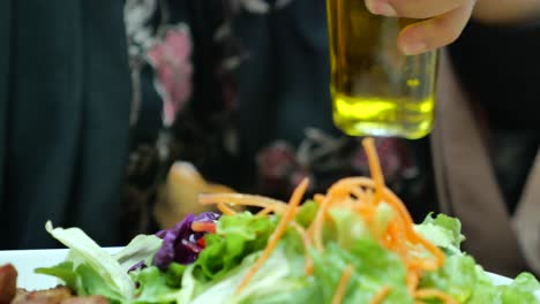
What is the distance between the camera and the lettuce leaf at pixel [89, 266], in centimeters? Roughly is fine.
63 centimeters
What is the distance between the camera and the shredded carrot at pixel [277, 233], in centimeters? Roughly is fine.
57 centimeters
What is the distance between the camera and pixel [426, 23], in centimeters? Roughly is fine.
64 centimeters
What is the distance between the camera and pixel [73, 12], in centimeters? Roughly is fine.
84 centimeters
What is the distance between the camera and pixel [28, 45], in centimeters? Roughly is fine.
84 centimeters
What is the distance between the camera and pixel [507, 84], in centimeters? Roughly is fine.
90 centimeters
